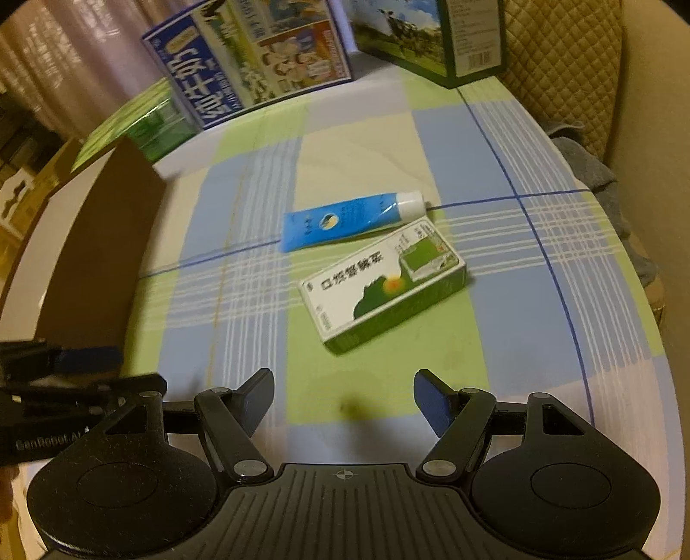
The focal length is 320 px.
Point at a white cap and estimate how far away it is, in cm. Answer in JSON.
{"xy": [412, 206], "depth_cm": 26.3}
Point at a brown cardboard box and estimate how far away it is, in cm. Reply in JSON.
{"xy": [95, 266], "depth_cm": 28.1}
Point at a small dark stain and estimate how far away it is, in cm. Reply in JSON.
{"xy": [352, 407], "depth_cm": 22.4}
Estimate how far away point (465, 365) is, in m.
0.215
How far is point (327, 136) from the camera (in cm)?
37.5
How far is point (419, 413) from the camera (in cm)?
20.9
